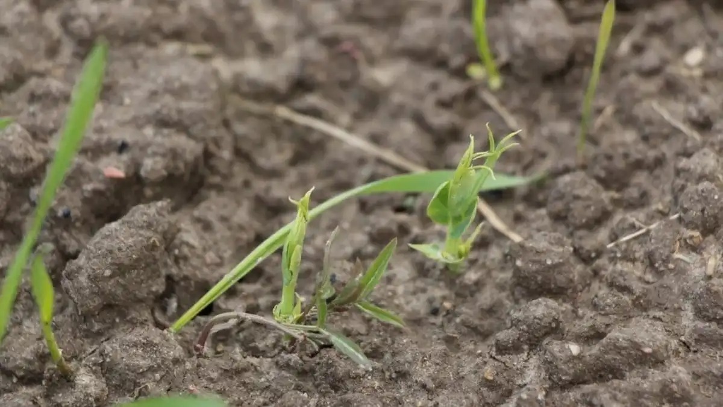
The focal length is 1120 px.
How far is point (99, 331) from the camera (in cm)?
24.1
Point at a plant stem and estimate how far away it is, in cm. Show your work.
Position in the image: (238, 316)
Edges: (202, 330), (301, 336)
Span in the image = √((301 − 202)² + (336 − 330)²) = 99 px
Real span ≈ 2.1 cm
Depth = focal length × real span ÷ span in the image = 1120 × 2.1 ÷ 99 = 23.8 cm
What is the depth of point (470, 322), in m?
0.247
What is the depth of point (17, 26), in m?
0.288
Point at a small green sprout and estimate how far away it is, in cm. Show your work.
Position in the image: (363, 190)
Edges: (169, 328), (536, 175)
Span in the image = √((536 − 169)² + (328 − 175)²) = 398 px
Real span ≈ 8.9 cm
Depth = focal length × real span ÷ span in the image = 1120 × 8.9 ÷ 398 = 25.0 cm
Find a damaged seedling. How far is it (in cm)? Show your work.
Position in the image: (320, 298)
Edges: (203, 328), (385, 271)
Span in the image = √((385 − 203)² + (328 − 271)²) = 191 px
Real span ≈ 4.1 cm
Depth = focal length × real span ÷ span in the image = 1120 × 4.1 ÷ 191 = 24.0 cm
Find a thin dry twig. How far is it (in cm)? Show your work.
Position in the image: (369, 151)
Edges: (234, 96), (520, 237)
Span in the image = √((520 − 234)² + (237 − 96)²) = 319 px
Real span ≈ 8.4 cm
Depth = focal length × real span ÷ span in the image = 1120 × 8.4 ÷ 319 = 29.5 cm
